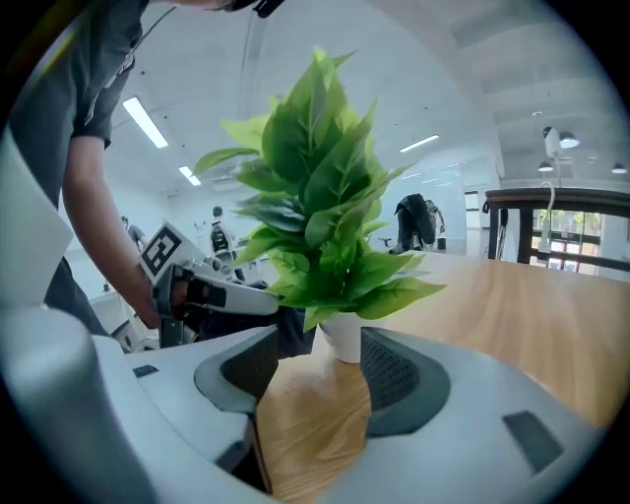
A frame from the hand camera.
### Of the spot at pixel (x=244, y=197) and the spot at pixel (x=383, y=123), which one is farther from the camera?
The spot at pixel (x=244, y=197).

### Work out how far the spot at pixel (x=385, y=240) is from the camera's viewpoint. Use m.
2.02m.

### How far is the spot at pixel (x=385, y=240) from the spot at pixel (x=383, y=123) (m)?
3.78m.

